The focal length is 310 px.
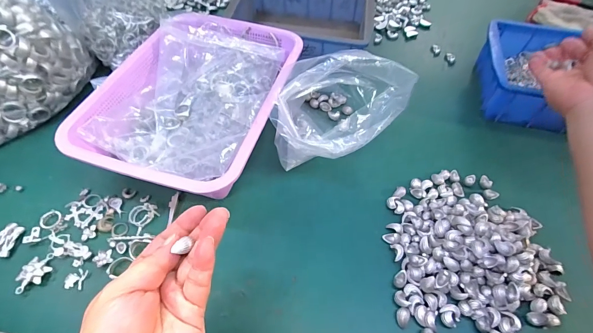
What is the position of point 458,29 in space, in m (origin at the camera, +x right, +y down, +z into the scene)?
(0.317, -0.268, 0.599)

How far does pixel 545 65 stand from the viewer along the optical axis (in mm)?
357

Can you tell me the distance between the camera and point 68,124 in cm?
35.7

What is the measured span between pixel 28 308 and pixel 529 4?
95.6cm

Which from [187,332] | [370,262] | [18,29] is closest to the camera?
[187,332]

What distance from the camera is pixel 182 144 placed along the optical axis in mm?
398

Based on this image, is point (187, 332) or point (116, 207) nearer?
point (187, 332)

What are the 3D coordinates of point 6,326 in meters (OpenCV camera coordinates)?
(-0.286, 0.158, 0.302)

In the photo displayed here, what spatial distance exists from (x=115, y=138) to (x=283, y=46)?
26.9 centimetres

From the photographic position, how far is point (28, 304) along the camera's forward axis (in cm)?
31.6

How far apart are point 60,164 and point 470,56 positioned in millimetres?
672

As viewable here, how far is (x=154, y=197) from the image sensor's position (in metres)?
0.391

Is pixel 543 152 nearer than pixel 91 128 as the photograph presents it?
No

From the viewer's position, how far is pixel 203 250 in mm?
211

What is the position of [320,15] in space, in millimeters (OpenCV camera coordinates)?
(49, -301, 613)

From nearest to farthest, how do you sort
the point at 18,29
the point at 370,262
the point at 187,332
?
the point at 187,332 < the point at 370,262 < the point at 18,29

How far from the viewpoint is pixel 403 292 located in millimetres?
325

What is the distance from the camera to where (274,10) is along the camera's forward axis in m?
0.616

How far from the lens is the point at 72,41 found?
1.500 ft

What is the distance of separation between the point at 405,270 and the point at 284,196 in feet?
0.552

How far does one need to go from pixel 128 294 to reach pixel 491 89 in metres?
0.512

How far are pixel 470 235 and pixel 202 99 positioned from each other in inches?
15.10

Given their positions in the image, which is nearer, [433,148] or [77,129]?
[77,129]
